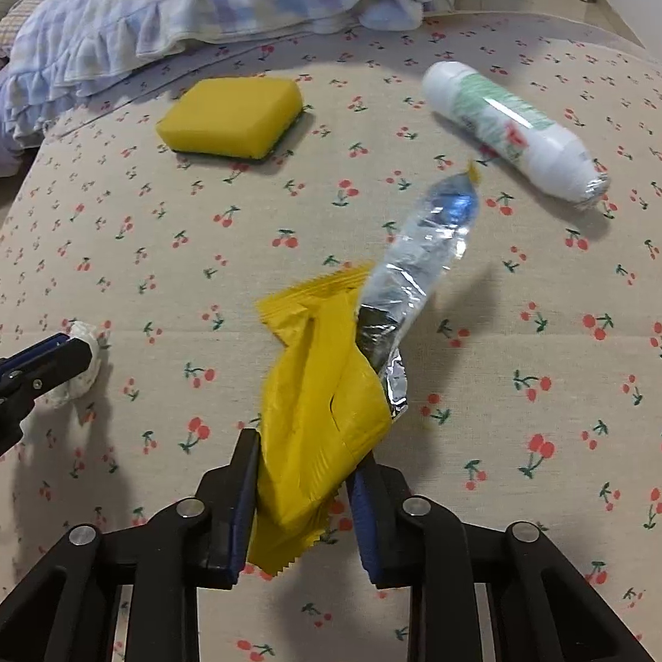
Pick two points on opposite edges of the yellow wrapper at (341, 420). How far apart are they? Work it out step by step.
Real span ≈ 3.6 cm
Endpoints: (261, 418), (391, 422)
Span in pixels = √((391 - 261)² + (422 - 418)²) = 130 px
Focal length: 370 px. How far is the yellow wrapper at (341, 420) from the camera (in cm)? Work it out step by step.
Depth = focal length · real span / span in pixels = 370 · 3.6 / 130 = 10.2 cm
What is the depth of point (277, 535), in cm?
8.9
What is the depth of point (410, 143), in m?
0.18
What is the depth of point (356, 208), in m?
0.18
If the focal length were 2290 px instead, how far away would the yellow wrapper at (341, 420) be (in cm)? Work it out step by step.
Depth = focal length · real span / span in pixels = 2290 · 3.6 / 130 = 63.4 cm
